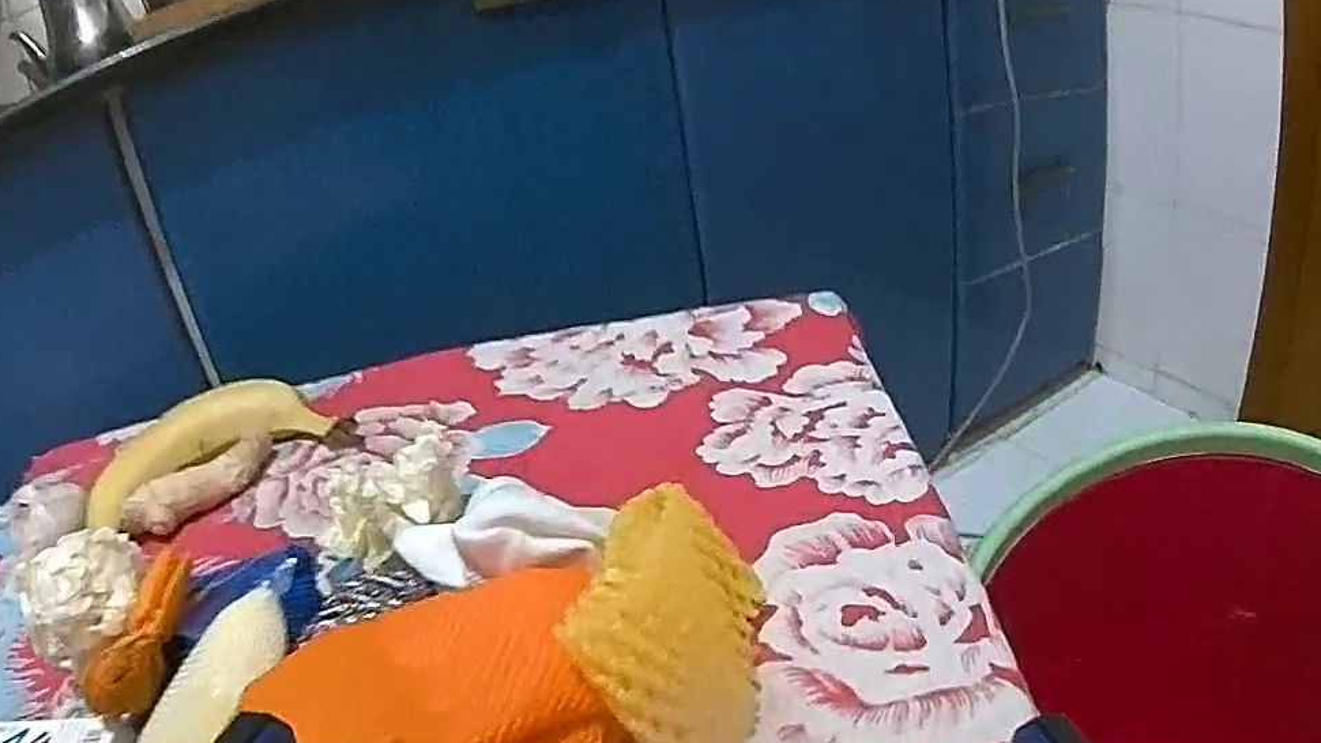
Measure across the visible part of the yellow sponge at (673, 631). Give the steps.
Physical size: about 6.7 cm
Edges: (606, 540), (749, 734)
Apparent size = sqrt((749 - 606)^2 + (734 - 540)^2) = 241 px
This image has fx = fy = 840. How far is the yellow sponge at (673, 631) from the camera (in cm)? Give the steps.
Distance = focal length * physical size / apparent size = 840 * 6.7 / 241 = 23.4 cm
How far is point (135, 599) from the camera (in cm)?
26.8
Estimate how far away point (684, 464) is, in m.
0.35
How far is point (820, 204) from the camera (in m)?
0.86
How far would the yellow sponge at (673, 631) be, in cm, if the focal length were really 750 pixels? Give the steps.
Distance = focal length * physical size / apparent size = 750 * 6.7 / 241 = 20.9 cm
